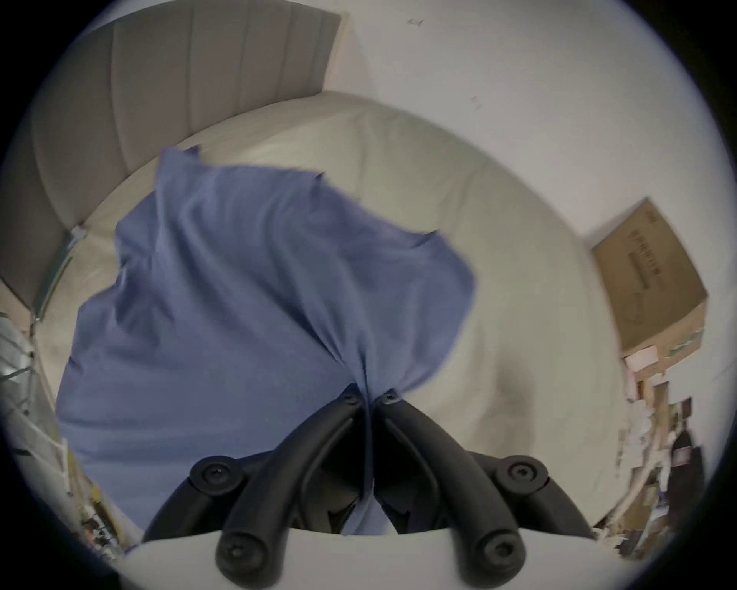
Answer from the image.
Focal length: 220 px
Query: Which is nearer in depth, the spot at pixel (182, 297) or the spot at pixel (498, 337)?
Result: the spot at pixel (182, 297)
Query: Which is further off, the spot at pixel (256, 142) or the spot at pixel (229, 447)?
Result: the spot at pixel (256, 142)
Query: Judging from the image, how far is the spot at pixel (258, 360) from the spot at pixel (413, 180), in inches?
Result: approximately 14.3 in
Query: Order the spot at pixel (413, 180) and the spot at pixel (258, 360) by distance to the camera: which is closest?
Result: the spot at pixel (258, 360)
